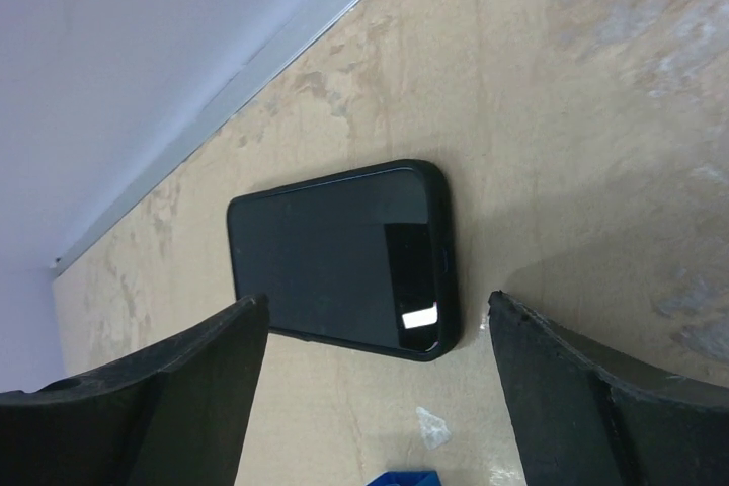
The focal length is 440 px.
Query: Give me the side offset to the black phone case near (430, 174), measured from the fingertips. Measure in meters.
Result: 0.020 m to the right
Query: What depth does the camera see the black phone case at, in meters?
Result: About 0.158 m
